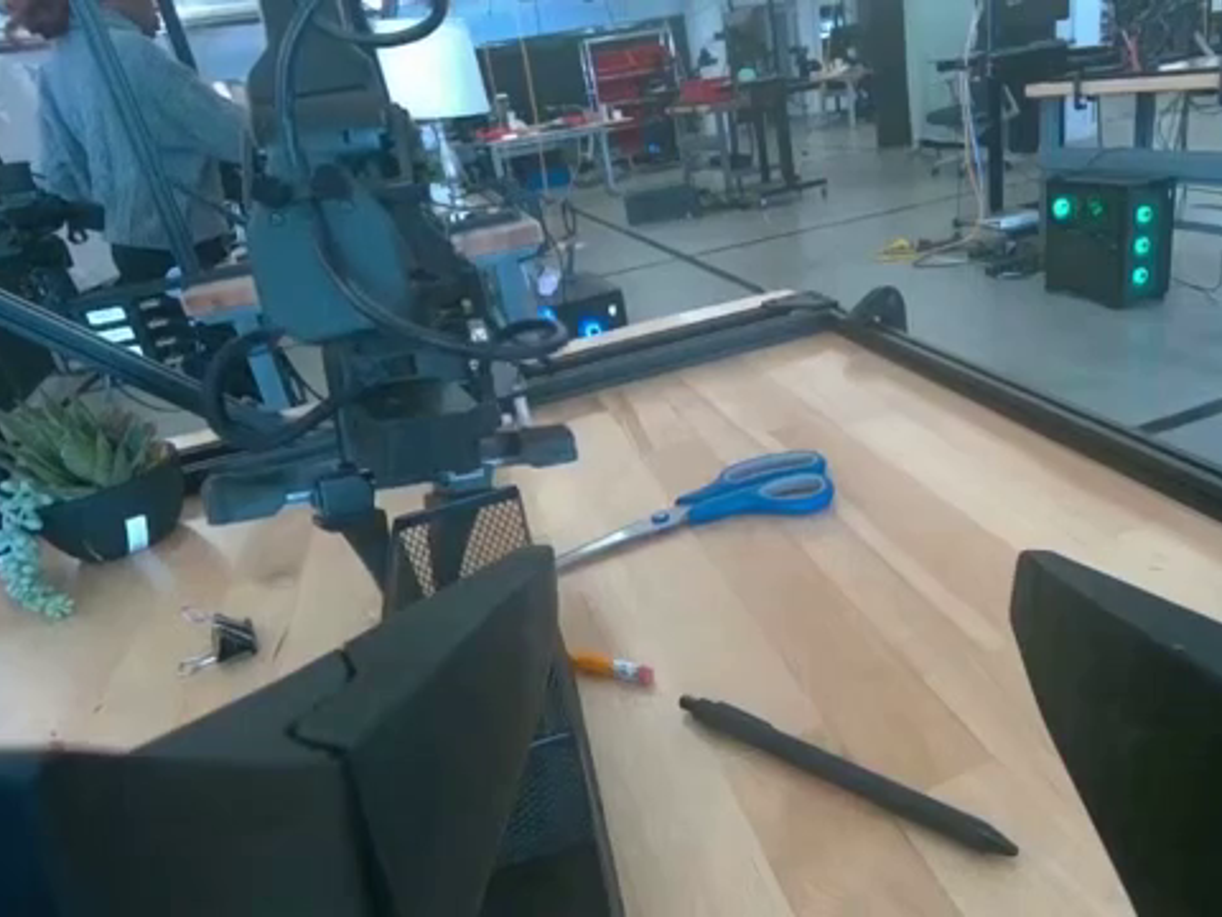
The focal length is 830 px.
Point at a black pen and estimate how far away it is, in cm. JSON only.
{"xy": [716, 714], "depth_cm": 35.0}
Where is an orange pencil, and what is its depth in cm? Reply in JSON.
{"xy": [594, 663], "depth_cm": 39.7}
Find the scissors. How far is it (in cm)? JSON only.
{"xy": [775, 485], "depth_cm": 51.9}
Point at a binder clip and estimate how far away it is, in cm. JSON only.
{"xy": [230, 627], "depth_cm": 46.3}
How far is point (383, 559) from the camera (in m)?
0.426
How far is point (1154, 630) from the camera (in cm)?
8.2
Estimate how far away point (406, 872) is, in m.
0.063
